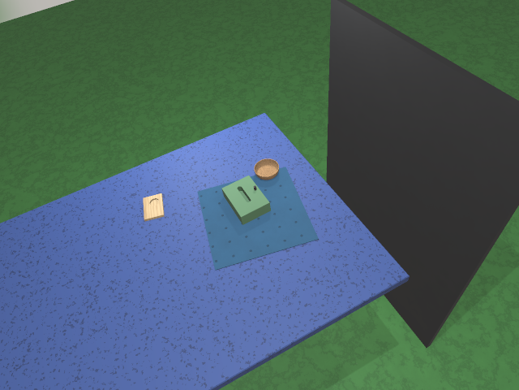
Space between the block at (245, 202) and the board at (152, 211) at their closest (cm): 18.0 cm
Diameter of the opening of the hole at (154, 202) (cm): 2.9 cm
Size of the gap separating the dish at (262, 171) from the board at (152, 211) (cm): 28.7 cm
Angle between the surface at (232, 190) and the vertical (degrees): 90°
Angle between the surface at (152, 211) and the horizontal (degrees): 0°
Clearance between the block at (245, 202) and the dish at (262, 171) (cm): 2.4 cm
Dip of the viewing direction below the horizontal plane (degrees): 49°
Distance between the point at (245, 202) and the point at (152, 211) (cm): 27.8 cm
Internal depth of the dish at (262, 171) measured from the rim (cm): 2.0 cm
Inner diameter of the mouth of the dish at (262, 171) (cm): 7.2 cm
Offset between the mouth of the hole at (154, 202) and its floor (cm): 0.6 cm
